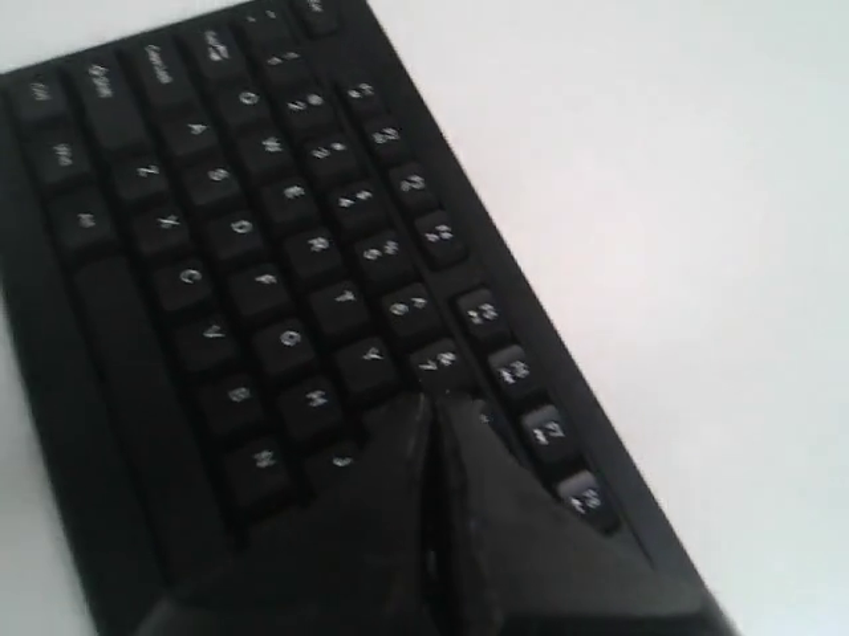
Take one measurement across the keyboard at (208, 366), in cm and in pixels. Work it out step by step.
Physical span ≈ 14.7 cm
Edge pixels: (34, 416), (523, 276)
Span in the image = √((523 − 34)² + (416 − 276)²) = 509 px
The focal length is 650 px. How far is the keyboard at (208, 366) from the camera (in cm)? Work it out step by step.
Depth = focal length × physical span ÷ span in the image = 650 × 14.7 ÷ 509 = 18.8 cm
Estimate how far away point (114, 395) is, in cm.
18.3
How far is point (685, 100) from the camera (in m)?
0.266
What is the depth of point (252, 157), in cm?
21.2
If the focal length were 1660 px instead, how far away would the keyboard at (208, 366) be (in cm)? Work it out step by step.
Depth = focal length × physical span ÷ span in the image = 1660 × 14.7 ÷ 509 = 47.9 cm
